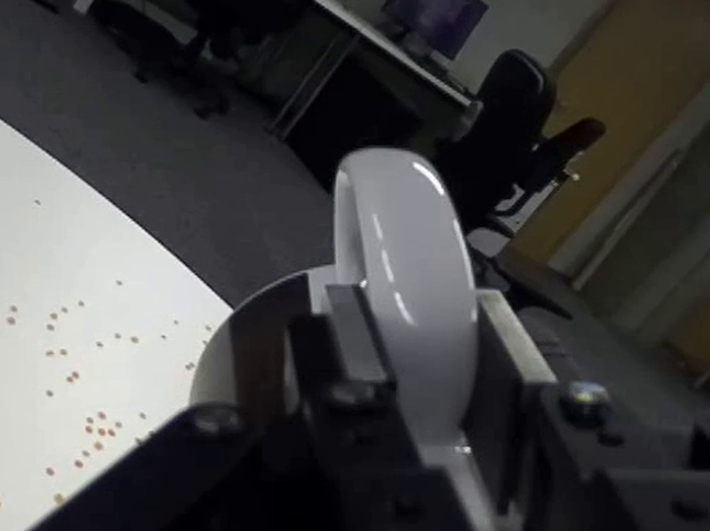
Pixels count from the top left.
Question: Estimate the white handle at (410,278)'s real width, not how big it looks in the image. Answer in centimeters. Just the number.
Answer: 2

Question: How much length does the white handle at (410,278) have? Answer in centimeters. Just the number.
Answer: 5

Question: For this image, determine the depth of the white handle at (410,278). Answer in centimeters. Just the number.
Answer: 16

